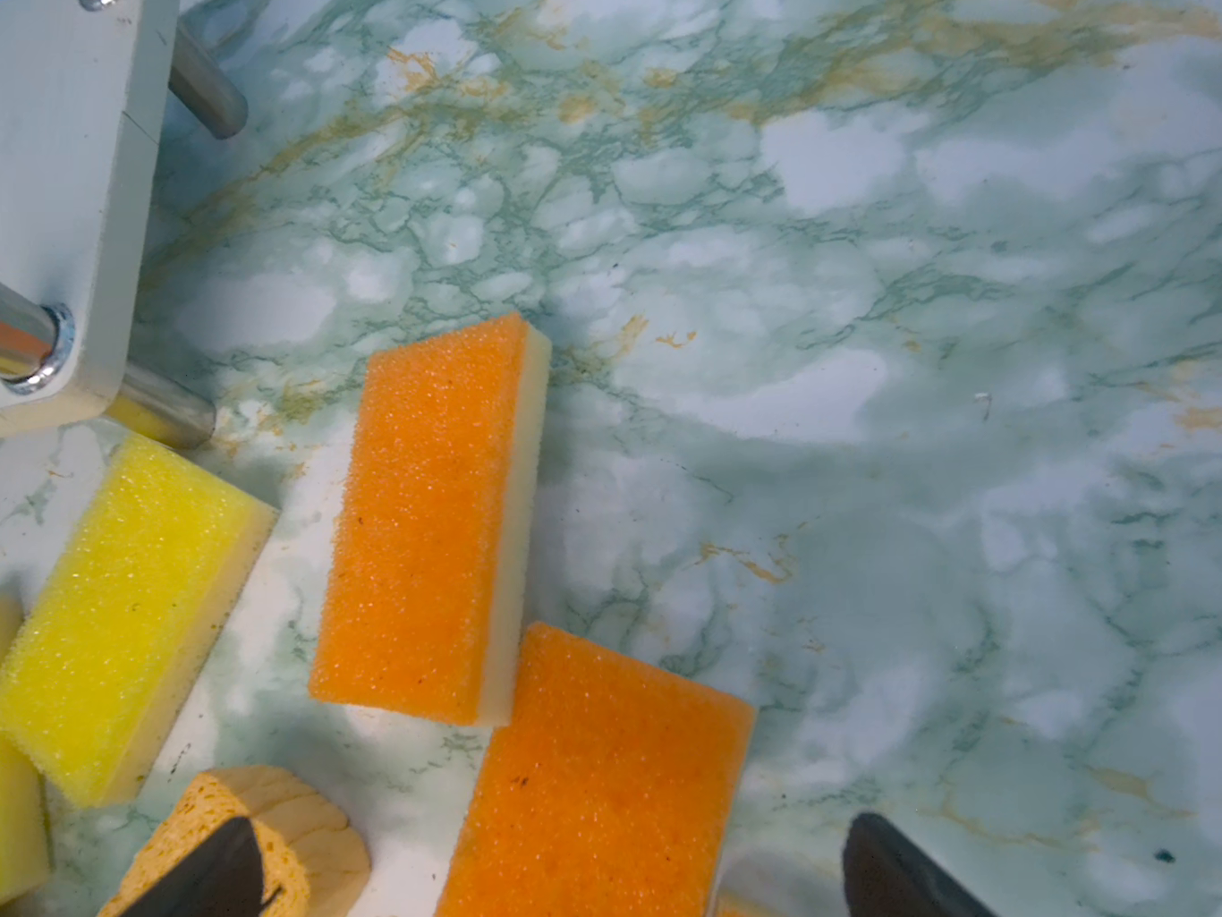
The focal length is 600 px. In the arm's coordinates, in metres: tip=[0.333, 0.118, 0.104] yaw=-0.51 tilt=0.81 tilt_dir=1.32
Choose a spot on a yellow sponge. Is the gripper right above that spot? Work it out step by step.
Yellow sponge: at (154, 566)
Spot straight below the gripper: (612, 787)
Offset right in the image ≈ -0.171 m
Offset up in the image ≈ 0.067 m
Image right, in the arm's axes = (cos(yaw), sin(yaw)) = (cos(-0.51), sin(-0.51)) = (0.873, -0.488)
Image up, in the arm's axes = (-sin(yaw), cos(yaw)) = (0.488, 0.873)
Move = offset right × image right + offset up × image up = -0.171 × (0.873, -0.488) + 0.067 × (0.488, 0.873) = (-0.117, 0.142) m
Goal = tip + move = (0.333, 0.118) + (-0.117, 0.142) = (0.216, 0.260) m
Distance to move = √((-0.117)² + 0.142²) = 0.184 m
Lined up (within 0.02 m)? 0.184 ≥ 0.02, so no
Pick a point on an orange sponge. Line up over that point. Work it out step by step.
Orange sponge: at (571, 909)
Spot straight below the gripper: (612, 787)
Offset right in the image ≈ -0.012 m
Offset up in the image ≈ -0.028 m
Image right, in the arm's axes = (cos(yaw), sin(yaw)) = (cos(-0.51), sin(-0.51)) = (0.873, -0.488)
Image up, in the arm's axes = (-sin(yaw), cos(yaw)) = (0.488, 0.873)
Move = offset right × image right + offset up × image up = -0.012 × (0.873, -0.488) + (-0.028) × (0.488, 0.873) = (-0.024, -0.019) m
Goal = tip + move = (0.333, 0.118) + (-0.024, -0.019) = (0.309, 0.099) m
Distance to move = √((-0.024)² + (-0.019)²) = 0.031 m
Lined up already (within 0.02 m)? 0.031 ≥ 0.02, so no
